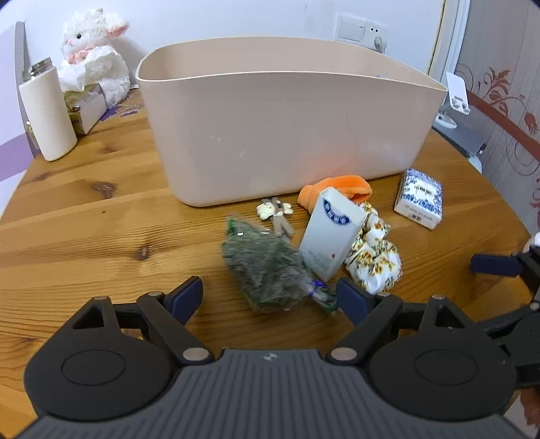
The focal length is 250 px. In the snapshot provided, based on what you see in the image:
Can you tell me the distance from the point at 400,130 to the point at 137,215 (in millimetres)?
253

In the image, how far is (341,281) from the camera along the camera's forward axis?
0.131 m

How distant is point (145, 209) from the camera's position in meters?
0.211

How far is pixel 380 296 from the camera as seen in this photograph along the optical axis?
0.102m

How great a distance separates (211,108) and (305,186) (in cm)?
10.5

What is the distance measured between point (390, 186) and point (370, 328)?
22.0 cm

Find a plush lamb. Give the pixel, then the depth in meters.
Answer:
[94, 57], 0.295 meters

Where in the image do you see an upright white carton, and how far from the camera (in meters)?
(332,232), 0.146 meters

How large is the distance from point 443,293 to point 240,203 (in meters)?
0.195

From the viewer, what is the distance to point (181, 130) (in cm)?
14.7

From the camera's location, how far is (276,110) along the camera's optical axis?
15.2 cm

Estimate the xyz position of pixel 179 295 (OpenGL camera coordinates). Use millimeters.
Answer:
(-44, -37, -113)

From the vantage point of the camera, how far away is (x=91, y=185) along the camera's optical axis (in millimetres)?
230

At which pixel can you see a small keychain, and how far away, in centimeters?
(275, 210), 19.7 centimeters

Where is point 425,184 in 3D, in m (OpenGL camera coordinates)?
(0.162, 0.037, -0.225)

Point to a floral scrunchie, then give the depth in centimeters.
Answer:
(375, 256), 16.9 centimeters

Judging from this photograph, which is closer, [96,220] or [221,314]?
[221,314]

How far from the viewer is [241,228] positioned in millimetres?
159

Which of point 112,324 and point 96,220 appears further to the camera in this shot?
point 96,220

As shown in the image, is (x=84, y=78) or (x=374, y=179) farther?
(x=84, y=78)

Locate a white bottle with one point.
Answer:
[48,111]

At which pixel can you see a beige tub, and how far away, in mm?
(287, 134), 171 mm

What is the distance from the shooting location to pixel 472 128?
582 millimetres
